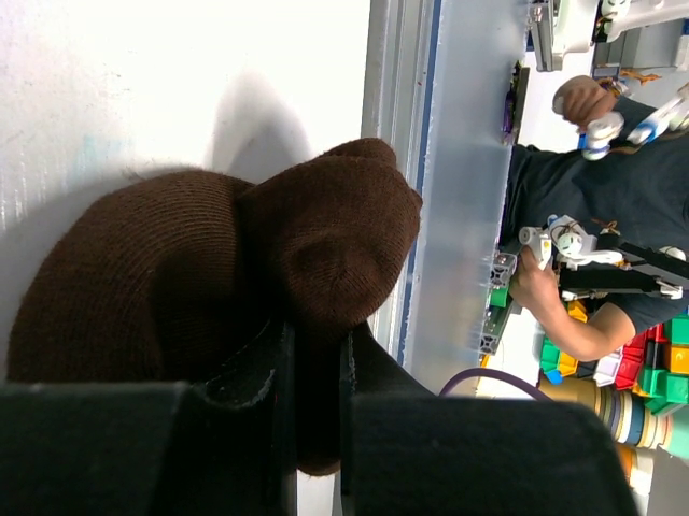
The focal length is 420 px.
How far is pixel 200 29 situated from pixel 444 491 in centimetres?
11.1

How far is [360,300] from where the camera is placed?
10.8cm

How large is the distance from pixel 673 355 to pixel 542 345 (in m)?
0.533

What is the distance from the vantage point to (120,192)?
0.288ft

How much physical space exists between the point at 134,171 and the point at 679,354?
2338mm

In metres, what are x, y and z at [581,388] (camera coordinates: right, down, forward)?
(1.215, 0.651, 2.123)

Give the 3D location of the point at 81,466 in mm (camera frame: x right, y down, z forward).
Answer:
(-19, 15, 30)

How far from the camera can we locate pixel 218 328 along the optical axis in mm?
106

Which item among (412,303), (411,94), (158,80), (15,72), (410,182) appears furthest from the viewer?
(412,303)

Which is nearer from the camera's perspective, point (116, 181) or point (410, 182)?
point (116, 181)

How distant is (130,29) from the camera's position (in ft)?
0.283

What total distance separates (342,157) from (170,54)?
46 millimetres

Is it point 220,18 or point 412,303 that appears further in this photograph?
point 412,303

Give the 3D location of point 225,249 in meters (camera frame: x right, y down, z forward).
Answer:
(-0.029, -0.003, 0.104)

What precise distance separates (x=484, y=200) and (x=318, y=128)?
0.386 meters

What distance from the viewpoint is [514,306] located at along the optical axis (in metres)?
0.869

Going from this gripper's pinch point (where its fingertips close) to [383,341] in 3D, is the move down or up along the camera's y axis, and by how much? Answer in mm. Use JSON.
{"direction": "down", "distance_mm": 32}

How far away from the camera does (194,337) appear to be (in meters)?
0.100

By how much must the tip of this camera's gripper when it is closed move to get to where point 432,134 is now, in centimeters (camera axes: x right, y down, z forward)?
(6.3, -9.8, 11.8)

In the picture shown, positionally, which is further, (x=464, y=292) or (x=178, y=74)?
(x=464, y=292)

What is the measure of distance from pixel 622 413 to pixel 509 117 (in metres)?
2.097

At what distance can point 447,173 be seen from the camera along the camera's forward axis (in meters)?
0.322

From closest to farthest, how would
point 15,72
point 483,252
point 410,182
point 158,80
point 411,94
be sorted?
point 15,72 → point 158,80 → point 411,94 → point 410,182 → point 483,252

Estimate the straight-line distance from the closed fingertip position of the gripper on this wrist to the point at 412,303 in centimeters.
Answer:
15.0

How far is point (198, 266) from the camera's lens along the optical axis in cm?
9.7

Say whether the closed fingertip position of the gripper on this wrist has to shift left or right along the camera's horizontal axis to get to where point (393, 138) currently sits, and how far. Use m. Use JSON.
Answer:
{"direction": "right", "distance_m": 0.032}

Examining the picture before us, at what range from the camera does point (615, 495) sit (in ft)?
0.101
